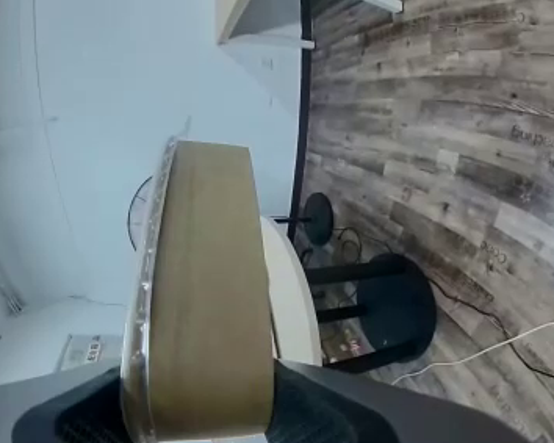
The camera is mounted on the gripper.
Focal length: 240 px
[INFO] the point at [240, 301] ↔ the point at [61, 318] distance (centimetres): 262.8
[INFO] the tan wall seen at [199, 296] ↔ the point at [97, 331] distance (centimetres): 233.2
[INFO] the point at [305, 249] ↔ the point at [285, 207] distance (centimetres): 43.0
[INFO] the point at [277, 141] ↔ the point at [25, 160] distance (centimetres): 217.1
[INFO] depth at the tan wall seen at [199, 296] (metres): 0.085
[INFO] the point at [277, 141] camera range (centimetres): 200.8
